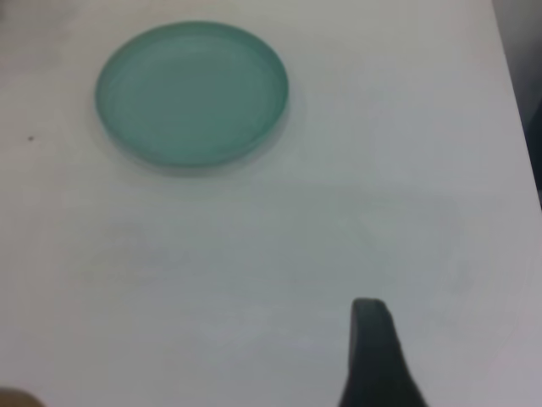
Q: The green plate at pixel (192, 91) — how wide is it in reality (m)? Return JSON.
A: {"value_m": 0.20}
